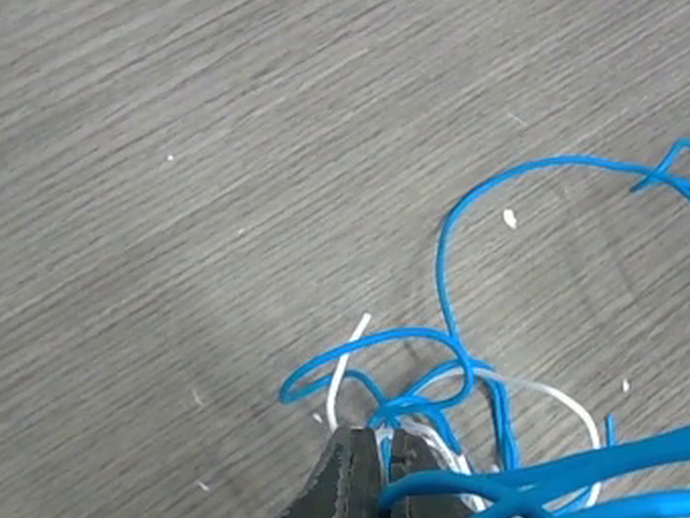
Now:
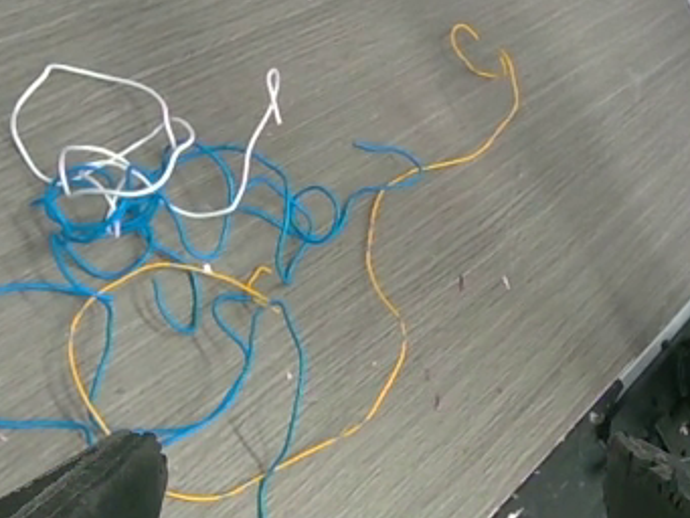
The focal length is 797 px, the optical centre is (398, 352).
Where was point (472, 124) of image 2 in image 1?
out of view
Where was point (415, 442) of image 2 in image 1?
out of view
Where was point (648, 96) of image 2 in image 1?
out of view
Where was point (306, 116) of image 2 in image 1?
out of view
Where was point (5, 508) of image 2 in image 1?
on the gripper
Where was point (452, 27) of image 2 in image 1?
out of view
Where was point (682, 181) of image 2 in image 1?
out of view
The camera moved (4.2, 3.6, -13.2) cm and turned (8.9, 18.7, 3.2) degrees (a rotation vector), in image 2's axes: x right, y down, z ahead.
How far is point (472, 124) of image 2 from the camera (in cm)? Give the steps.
Match in image 1: out of view, so can't triangulate
Depth ≈ 48.2 cm
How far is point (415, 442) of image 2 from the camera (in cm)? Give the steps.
Match in image 1: out of view, so can't triangulate
Depth ≈ 41.2 cm
